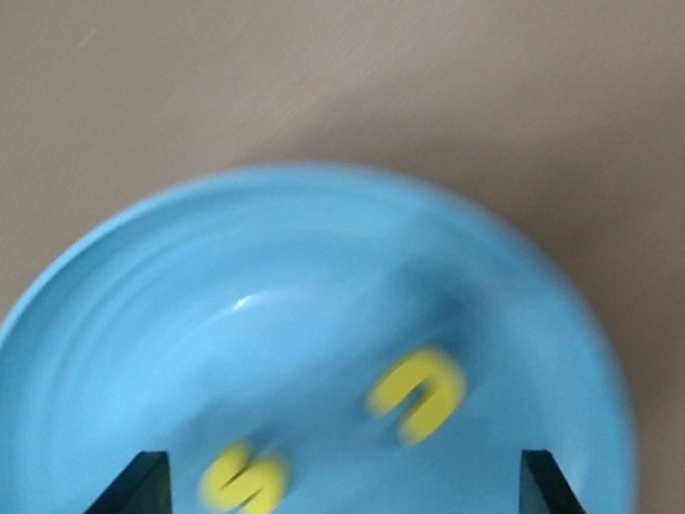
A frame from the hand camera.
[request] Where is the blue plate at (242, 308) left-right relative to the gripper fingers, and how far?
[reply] Left 3.4 cm
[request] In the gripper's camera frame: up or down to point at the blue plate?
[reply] Up
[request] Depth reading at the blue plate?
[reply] 18.6 cm
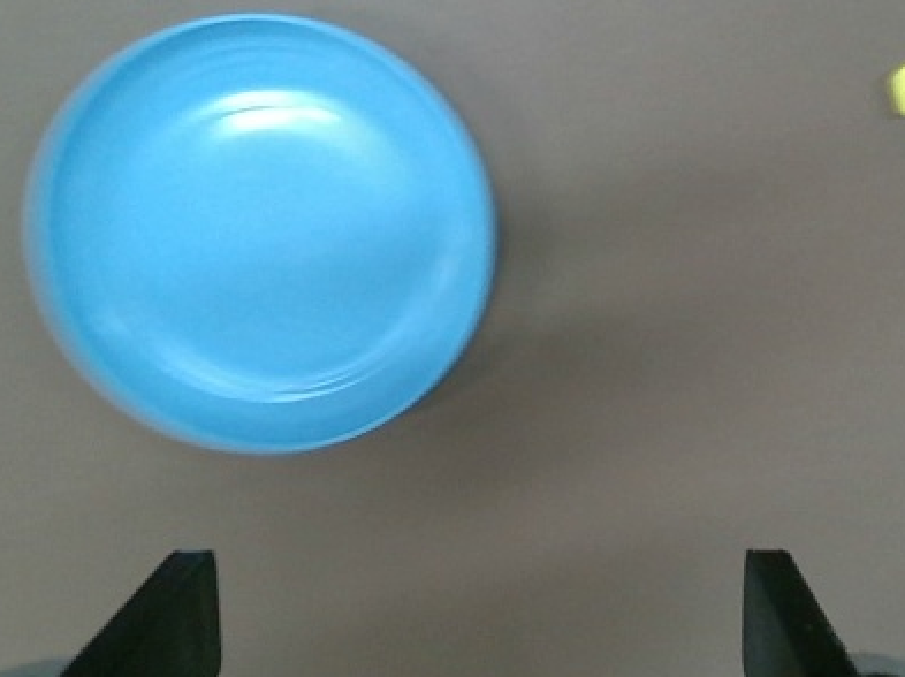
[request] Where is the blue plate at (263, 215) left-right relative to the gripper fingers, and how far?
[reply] Left 11.6 cm
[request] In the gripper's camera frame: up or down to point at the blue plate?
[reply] Up
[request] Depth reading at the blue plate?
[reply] 40.8 cm
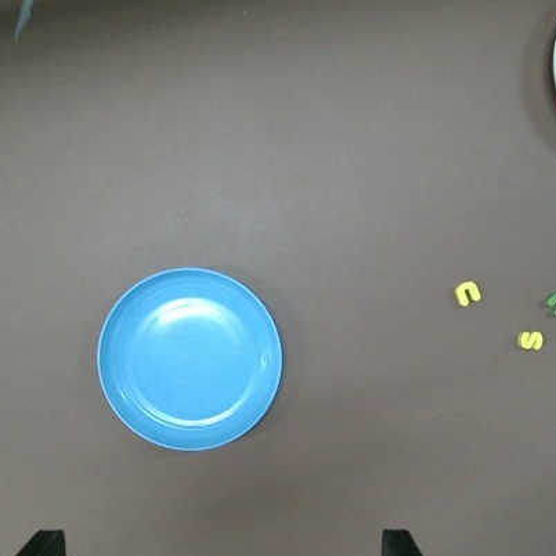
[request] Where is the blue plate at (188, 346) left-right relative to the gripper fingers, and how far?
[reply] Left 6.7 cm
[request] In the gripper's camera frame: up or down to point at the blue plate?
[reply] Up
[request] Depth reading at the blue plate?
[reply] 59.2 cm
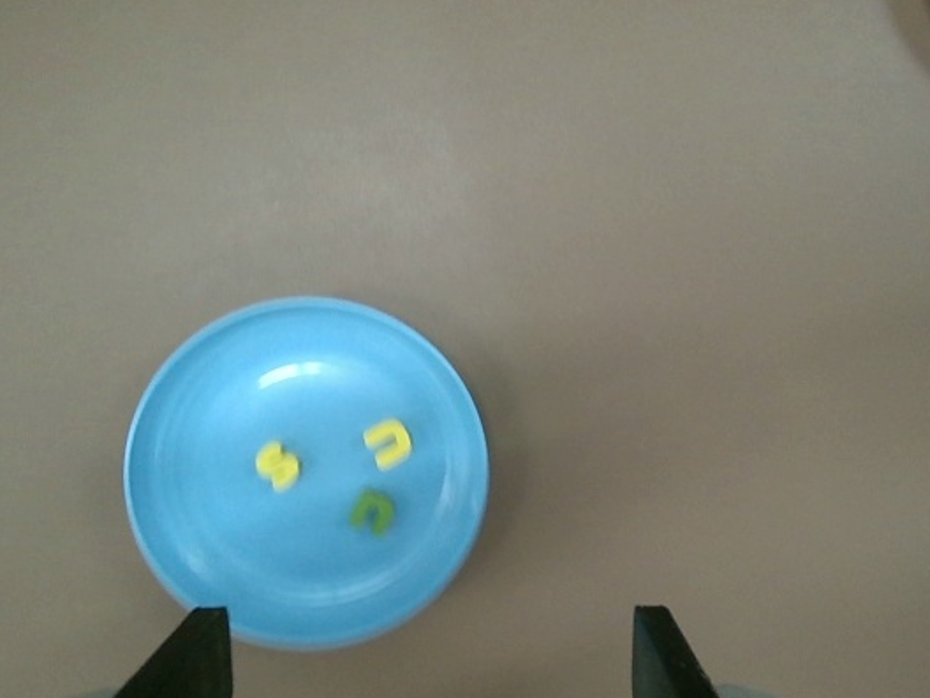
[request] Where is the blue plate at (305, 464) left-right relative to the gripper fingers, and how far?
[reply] Left 9.0 cm
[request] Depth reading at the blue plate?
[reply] 39.5 cm
